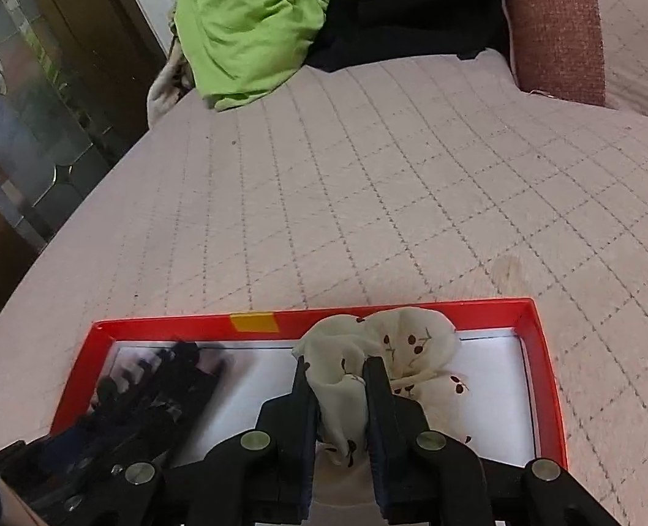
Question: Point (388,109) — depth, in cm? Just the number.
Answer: 33

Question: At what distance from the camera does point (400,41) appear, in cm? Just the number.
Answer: 39

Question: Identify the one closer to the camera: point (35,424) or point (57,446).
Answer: point (57,446)

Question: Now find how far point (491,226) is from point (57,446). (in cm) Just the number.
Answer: 27

